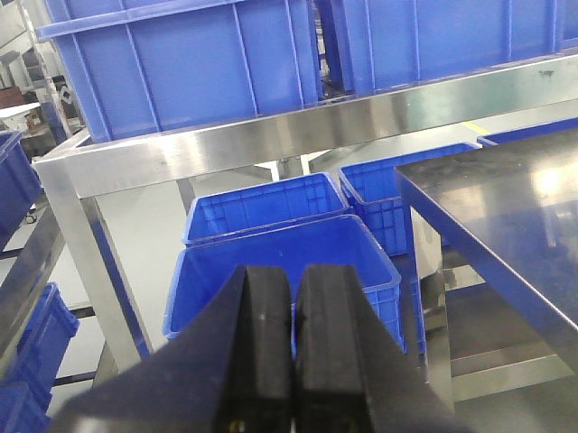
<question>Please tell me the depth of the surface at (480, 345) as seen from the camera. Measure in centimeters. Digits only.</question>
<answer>83.6</answer>
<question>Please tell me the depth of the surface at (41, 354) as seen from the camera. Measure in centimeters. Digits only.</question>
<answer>104.2</answer>
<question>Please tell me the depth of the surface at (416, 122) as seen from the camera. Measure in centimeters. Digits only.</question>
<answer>59.2</answer>
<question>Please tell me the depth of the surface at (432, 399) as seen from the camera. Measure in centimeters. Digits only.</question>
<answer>6.9</answer>
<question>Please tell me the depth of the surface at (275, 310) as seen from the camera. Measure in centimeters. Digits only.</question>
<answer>10.1</answer>
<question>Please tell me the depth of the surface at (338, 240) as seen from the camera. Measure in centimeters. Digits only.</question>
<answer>105.6</answer>
